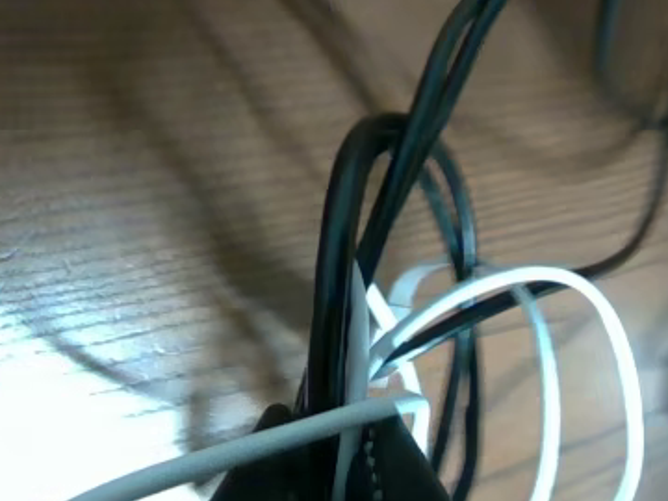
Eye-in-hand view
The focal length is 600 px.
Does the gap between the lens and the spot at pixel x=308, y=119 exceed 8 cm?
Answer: Yes.
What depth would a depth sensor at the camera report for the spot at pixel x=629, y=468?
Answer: ~29.4 cm.
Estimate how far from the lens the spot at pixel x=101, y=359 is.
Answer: ~16.9 cm.
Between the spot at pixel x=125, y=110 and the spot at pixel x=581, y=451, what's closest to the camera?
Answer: The spot at pixel x=125, y=110.
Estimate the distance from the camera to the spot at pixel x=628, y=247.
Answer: ~27.0 cm.
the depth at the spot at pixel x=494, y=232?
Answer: ~23.0 cm.
